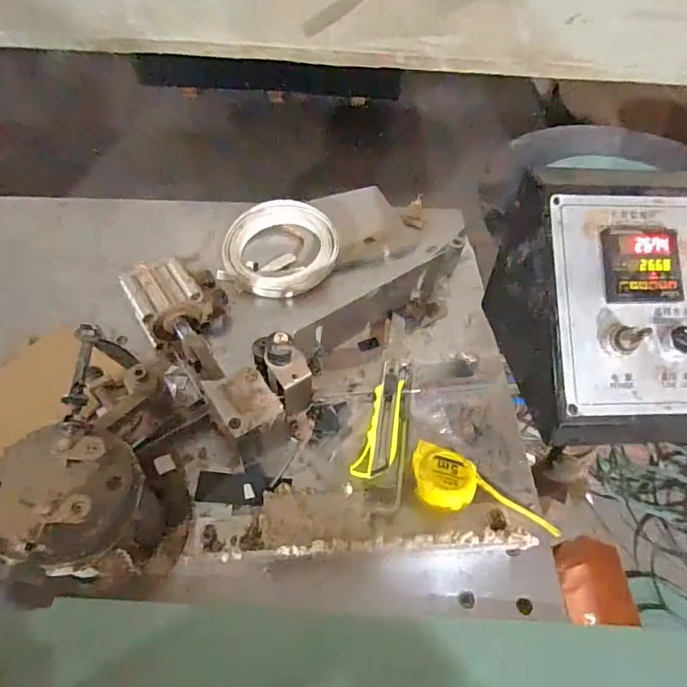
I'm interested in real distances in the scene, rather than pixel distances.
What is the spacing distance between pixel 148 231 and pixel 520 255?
56.1cm

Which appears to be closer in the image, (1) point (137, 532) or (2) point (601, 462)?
(1) point (137, 532)

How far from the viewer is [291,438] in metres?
0.564

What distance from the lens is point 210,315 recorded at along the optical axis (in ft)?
2.059

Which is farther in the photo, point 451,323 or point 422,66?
point 422,66

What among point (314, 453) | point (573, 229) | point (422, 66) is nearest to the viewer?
point (573, 229)

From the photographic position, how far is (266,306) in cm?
68.3

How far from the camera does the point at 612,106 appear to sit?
109.4 centimetres

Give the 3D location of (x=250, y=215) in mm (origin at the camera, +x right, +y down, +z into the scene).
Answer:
(-143, -198, 731)

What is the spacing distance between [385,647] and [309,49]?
2.694ft

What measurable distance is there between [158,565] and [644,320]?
53.0 cm

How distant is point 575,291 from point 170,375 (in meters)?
0.472

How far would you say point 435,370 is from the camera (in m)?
0.636

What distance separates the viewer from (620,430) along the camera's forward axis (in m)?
0.438

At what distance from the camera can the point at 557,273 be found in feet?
1.483

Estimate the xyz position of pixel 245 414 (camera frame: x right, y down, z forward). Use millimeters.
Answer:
(-100, 72, 484)

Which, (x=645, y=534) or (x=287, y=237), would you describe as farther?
(x=645, y=534)

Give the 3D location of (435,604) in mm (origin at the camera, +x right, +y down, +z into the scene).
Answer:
(92, 259, 472)

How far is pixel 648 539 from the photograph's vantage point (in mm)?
1302

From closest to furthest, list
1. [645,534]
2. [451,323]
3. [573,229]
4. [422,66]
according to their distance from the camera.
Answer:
1. [573,229]
2. [451,323]
3. [422,66]
4. [645,534]

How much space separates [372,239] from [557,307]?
349mm

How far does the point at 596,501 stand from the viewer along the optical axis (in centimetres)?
139.7

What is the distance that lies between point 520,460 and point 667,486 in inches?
46.35
